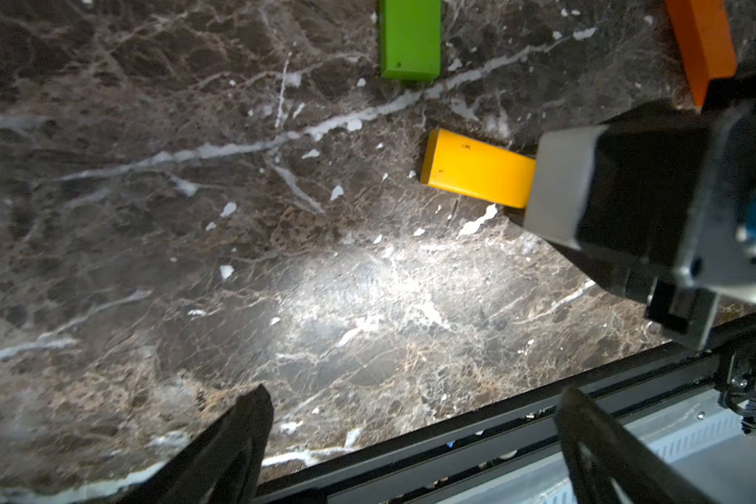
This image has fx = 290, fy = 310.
fingers -> the dark green block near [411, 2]: lateral, vertical, depth?
Estimate: 0.2 cm to the right, 11.9 cm up and 11.5 cm forward.
Based on this wrist cam shot, is the orange-yellow bar near [472, 168] left of where the TCP is now? Answer yes or no.
no
Figure out if the end effector must move up or down in its own image frame to point at the orange-yellow bar near [472, 168].
I'd say up.
